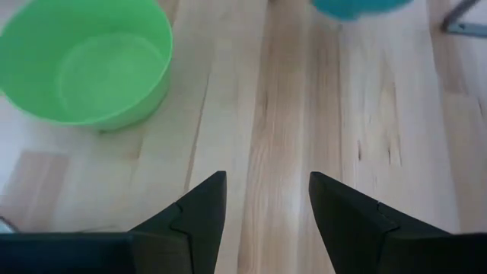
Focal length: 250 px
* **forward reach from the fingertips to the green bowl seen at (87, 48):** 0.136m.
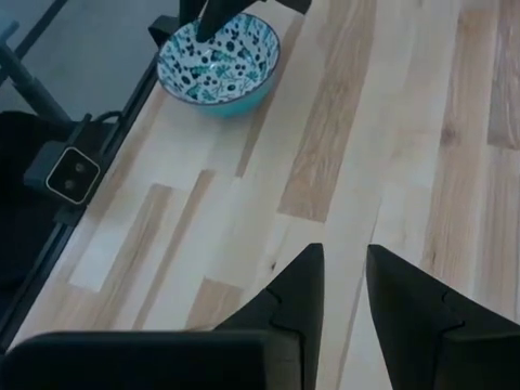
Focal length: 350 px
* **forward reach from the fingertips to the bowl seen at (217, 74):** 0.306m.
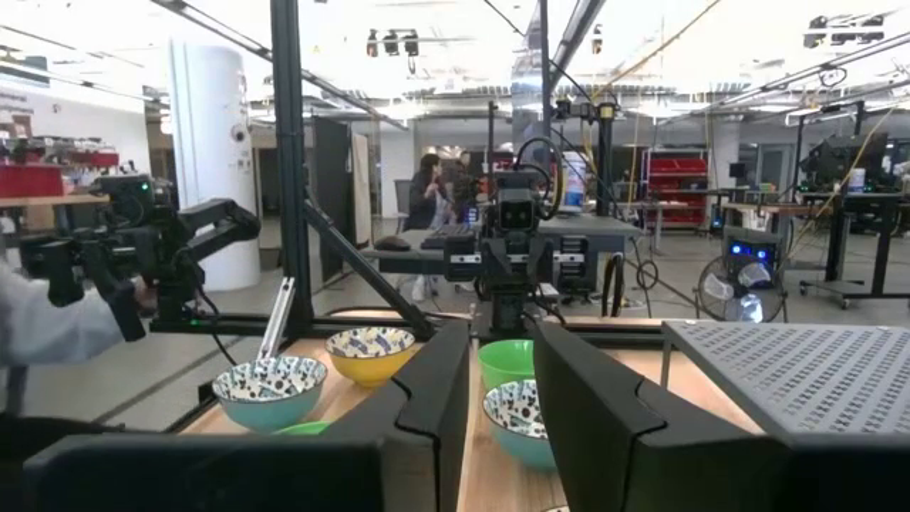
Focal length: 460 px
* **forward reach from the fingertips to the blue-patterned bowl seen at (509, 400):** 0.309m.
